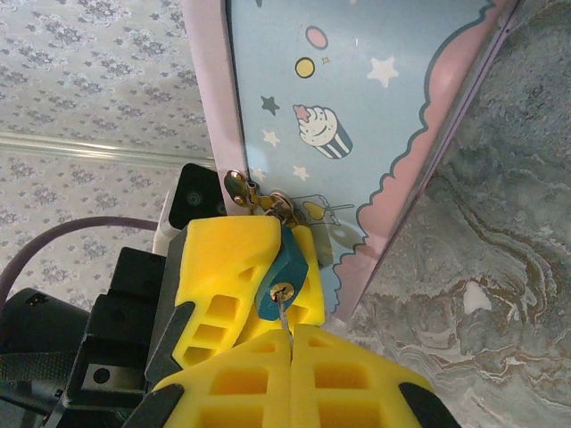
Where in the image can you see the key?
(283,314)

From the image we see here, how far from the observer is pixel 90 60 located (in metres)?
0.581

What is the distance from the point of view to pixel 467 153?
210mm

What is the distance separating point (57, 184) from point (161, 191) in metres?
0.225

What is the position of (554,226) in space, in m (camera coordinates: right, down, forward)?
(0.116, 0.006, 0.150)

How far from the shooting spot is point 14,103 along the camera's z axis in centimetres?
68.5

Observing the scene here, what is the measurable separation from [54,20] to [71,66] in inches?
3.56

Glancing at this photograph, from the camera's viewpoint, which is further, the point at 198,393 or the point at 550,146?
the point at 550,146

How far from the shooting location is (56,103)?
0.684 meters

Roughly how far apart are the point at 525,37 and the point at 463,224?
103 millimetres

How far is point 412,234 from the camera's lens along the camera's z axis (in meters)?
0.265

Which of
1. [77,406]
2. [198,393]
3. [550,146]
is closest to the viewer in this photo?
[198,393]

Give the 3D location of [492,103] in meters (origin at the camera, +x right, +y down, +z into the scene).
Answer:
(0.114, -0.061, 0.193)

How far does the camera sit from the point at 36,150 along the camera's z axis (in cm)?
78.7

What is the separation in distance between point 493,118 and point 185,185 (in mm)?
171

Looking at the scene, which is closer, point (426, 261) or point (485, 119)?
point (485, 119)

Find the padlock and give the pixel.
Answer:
(285, 272)

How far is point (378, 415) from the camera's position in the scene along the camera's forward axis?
2.32 inches

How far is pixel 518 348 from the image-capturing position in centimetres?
16.3
